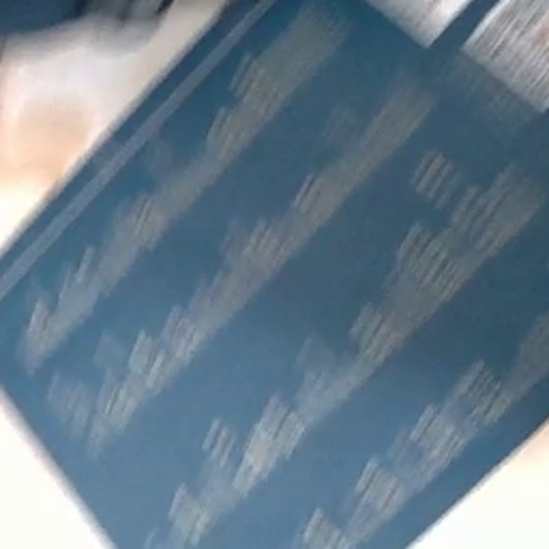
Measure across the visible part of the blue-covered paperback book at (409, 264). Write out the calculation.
Actual size ≈ 12.6 cm
Edges: (204, 35), (546, 417)
Size in pixels = √((546 - 204)² + (417 - 35)²) = 513 px
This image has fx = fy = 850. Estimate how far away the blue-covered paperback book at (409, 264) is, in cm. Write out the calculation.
Depth = focal length · actual size / size in pixels = 850 · 12.6 / 513 = 20.9 cm
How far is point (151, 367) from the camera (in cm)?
21.2
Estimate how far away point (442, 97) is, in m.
0.20
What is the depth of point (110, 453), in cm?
21.5
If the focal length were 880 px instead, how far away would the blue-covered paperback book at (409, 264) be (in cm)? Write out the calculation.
Depth = focal length · actual size / size in pixels = 880 · 12.6 / 513 = 21.6 cm
